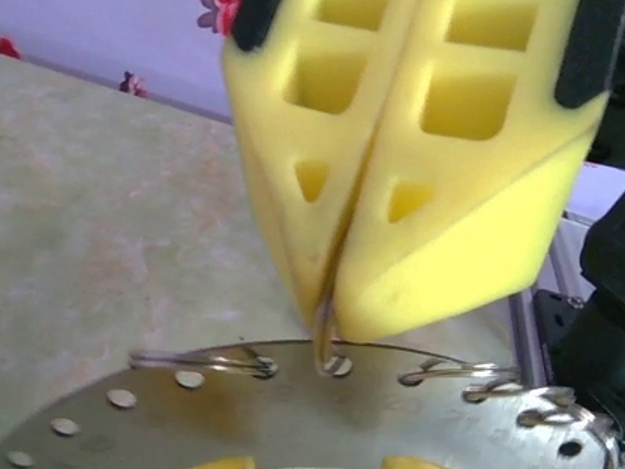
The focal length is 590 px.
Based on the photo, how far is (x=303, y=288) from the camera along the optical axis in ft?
0.24

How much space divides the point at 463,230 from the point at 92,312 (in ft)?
1.17

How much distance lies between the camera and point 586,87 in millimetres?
71

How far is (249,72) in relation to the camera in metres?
0.08

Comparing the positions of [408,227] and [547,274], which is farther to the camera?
[547,274]

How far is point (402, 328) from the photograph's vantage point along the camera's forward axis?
8.0 centimetres

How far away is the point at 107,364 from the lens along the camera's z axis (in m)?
0.35

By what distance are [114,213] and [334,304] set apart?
0.45m

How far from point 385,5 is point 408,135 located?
0.87 inches

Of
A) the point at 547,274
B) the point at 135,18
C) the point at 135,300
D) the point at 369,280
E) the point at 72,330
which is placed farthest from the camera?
the point at 135,18

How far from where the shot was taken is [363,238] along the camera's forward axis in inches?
2.76

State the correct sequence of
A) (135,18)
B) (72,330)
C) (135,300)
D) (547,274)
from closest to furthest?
(72,330) < (135,300) < (547,274) < (135,18)

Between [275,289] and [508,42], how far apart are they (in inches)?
15.01

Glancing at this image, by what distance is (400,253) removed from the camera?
0.07 m

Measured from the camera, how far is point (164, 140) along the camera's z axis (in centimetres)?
62.4

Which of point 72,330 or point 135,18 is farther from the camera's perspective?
point 135,18

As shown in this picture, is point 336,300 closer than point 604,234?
Yes

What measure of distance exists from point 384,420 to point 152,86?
721mm

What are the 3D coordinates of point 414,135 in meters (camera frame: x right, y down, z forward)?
(0.013, -0.012, 0.073)

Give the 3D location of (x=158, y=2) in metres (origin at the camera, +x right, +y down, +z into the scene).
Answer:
(-0.183, -0.274, 0.707)

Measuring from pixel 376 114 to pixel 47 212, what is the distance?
0.45m

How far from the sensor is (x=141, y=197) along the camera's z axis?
518 millimetres

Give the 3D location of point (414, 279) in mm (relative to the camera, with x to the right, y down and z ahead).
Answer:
(13, 6, 72)
